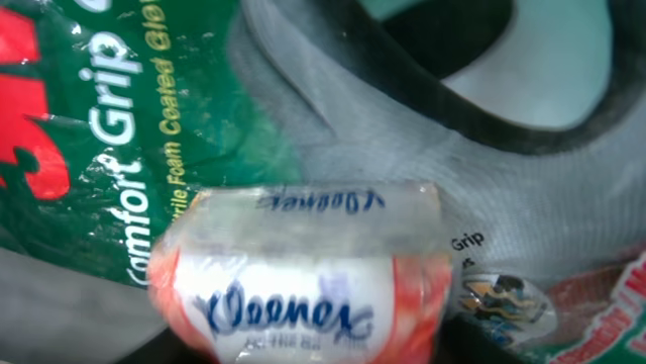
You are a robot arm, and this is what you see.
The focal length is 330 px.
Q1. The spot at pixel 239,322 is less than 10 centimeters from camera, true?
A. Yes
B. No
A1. A

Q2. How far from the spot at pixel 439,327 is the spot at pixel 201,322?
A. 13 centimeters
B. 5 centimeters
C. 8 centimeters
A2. B

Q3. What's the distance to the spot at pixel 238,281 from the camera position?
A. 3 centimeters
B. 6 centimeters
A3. B

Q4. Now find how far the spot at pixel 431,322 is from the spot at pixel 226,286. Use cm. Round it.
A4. 4 centimeters

